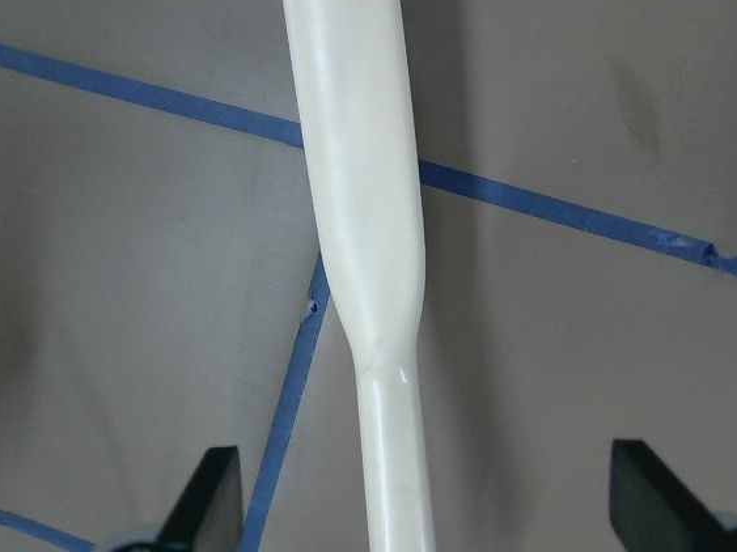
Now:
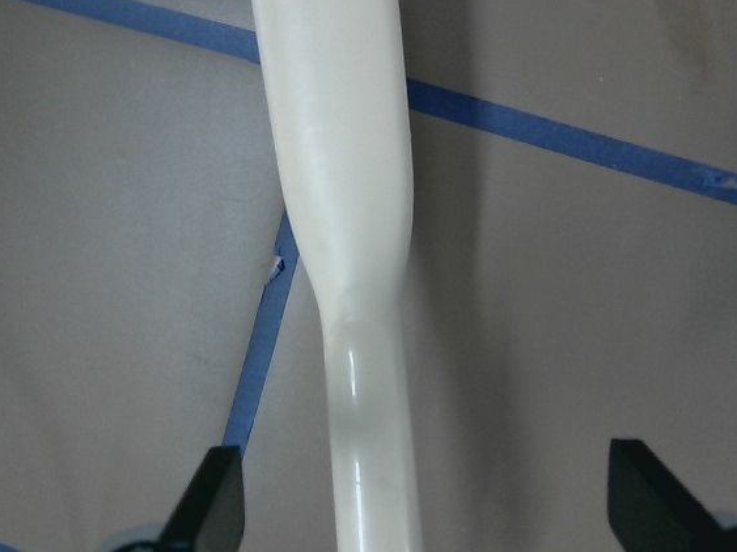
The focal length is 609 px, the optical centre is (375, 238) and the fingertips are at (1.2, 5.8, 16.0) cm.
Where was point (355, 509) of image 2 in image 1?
[382, 512]
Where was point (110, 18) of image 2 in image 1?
[171, 109]
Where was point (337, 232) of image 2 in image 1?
[366, 300]
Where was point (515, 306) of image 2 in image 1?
[507, 340]
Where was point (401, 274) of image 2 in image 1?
[416, 327]
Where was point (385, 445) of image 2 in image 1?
[405, 459]
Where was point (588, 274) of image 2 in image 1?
[566, 314]
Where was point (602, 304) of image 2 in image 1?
[578, 337]
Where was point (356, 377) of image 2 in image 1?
[382, 410]
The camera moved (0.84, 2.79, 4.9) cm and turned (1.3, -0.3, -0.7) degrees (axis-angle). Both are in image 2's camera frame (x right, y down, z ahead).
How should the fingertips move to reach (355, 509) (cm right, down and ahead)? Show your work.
Match in image 1: (382, 512)
Lens distortion: small
Corrected for the turn = (382, 512) rotated by (-1.3, 0.3, 0.7) degrees = (382, 529)
Disparity in x = 382 - 355 = 27 px
Pixels from centre = 382 - 375 = 7 px
Depth = (focal length * move right - pixels from centre * move ahead) / disparity = (609 * 0.84 - 7 * 4.9) / 27 = (511.56 - 34.3) / 27 = 477.26 / 27 = 17.7 cm
Right of the camera = (x - centre x) * depth / focal length = (355 - 375) * 17.7 / 609 = -0.6 cm
Down from the camera = (y - centre y) * depth / focal length = (509 - 238) * 17.7 / 609 = 7.9 cm
From the fingertips = (right, down, depth) - fingertips = (-0.6, 7.9, 17.7) - (1.2, 5.8, 16.0) = (-1.8, 2.1, 1.7) cm
Is that point where the fingertips would close? no
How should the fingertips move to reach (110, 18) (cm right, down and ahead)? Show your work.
Match in image 1: (171, 109)
Lens distortion: small
Corrected for the turn = (171, 109) rotated by (-1.3, 0.3, 0.7) degrees = (177, 121)
Disparity in y = 121 - 18 = 103 px
Pixels from centre = 121 - 238 = -117 px
Depth = (focal length * move down - pixels from centre * move ahead) / disparity = (609 * 2.79 - (-117) * 4.9) / 103 = (1699.11 - (-573.3)) / 103 = 2272.41 / 103 = 22.1 cm
Right of the camera = (x - centre x) * depth / focal length = (110 - 375) * 22.1 / 609 = -9.6 cm
Down from the camera = (y - centre y) * depth / focal length = (18 - 238) * 22.1 / 609 = -8.0 cm
From the fingertips = (right, down, depth) - fingertips = (-9.6, -8.0, 22.1) - (1.2, 5.8, 16.0) = (-10.8, -13.8, 6.1) cm
Is that point where the fingertips would close? no
